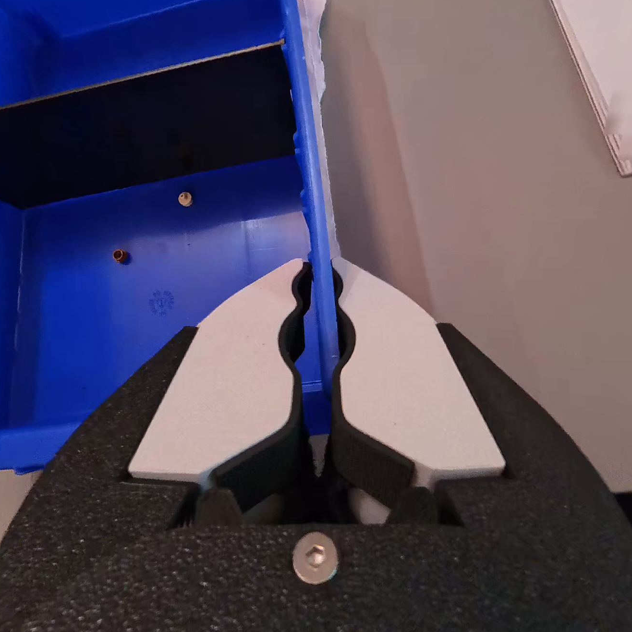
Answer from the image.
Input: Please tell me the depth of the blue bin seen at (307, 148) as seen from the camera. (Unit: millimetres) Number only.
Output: 112
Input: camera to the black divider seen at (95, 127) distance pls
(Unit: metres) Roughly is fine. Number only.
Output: 0.18
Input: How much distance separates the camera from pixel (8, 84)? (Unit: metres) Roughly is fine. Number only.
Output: 0.24
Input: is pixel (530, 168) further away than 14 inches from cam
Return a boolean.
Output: False
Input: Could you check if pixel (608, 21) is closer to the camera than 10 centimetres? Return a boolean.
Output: False
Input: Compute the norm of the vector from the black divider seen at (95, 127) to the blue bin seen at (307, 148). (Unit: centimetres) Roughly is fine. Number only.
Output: 13
